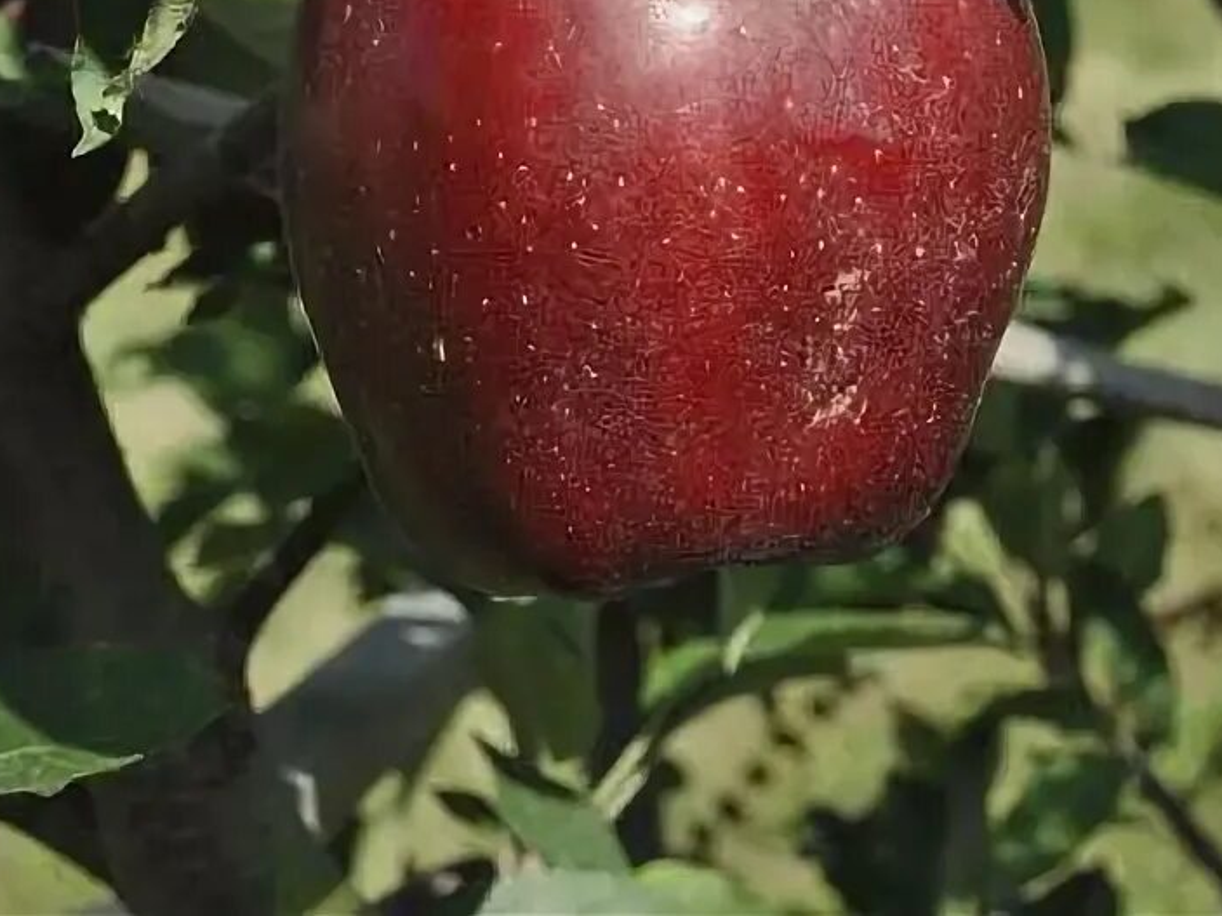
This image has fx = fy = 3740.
How far is point [138, 42] from where the picture was taken (m)?
=> about 0.380 metres
Does the red apple at pixel [654, 205] lie beyond 0.2 metres of the camera?
=> yes
How far from the camera would you say point [729, 242] is (m)?
=> about 0.373 metres
How far apart are point [138, 42] and the red apple at pixel [654, 205] in real space, point to point (m)?
=> about 0.056 metres
Measure point [958, 345] to point [729, 242], straight line. I need it in m.
=> about 0.033 metres
What is the distance between the camera and point [790, 53] (m)?
=> about 0.371 metres
How far does the camera sit from point [958, 345] (m)?
=> about 0.392 metres
